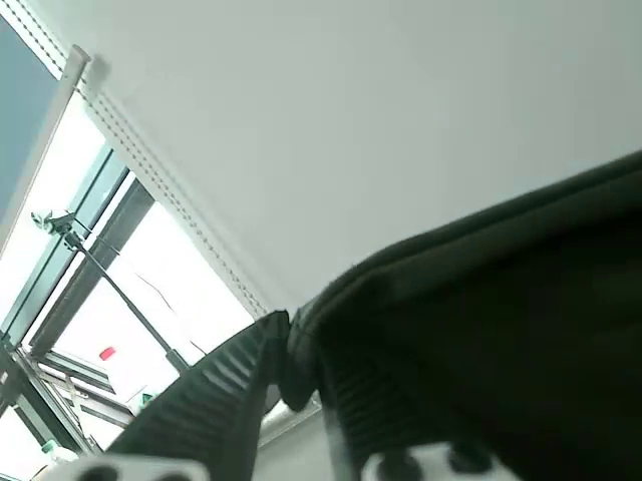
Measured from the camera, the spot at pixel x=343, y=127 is 51.6 cm away.
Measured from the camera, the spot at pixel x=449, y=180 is 49.6 cm away.
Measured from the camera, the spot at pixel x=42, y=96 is 70.3 cm away.
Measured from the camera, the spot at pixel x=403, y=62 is 47.2 cm away.
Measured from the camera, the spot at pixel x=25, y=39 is 62.6 cm away.
